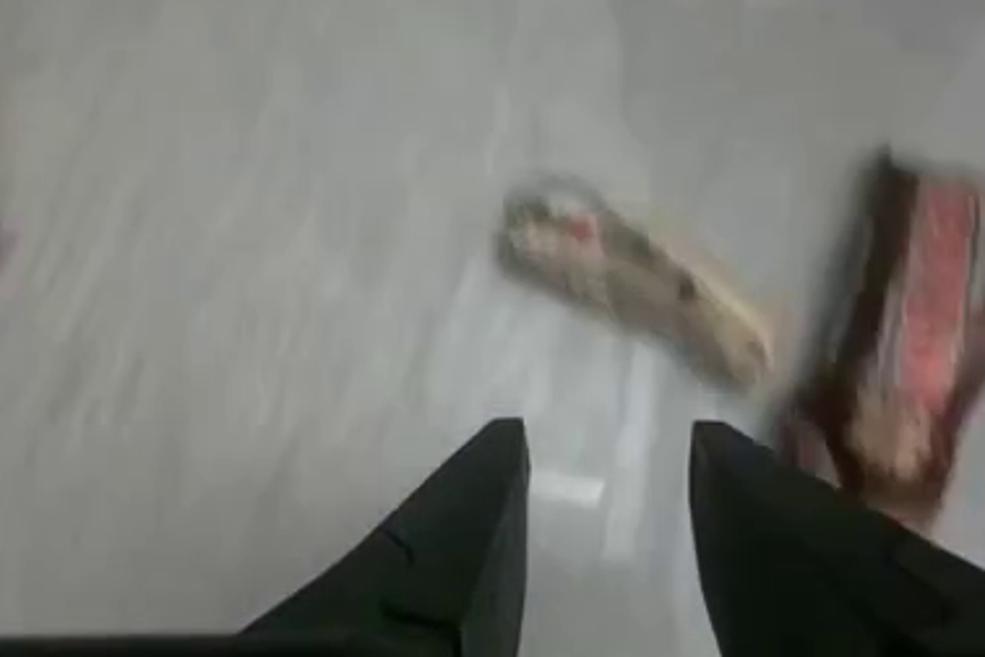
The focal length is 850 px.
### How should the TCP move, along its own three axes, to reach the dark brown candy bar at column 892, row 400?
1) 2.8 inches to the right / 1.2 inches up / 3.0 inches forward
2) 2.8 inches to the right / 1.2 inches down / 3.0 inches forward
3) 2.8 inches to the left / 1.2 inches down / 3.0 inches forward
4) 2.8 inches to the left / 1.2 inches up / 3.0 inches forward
2)

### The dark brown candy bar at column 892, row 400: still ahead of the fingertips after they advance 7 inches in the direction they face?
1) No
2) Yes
1)

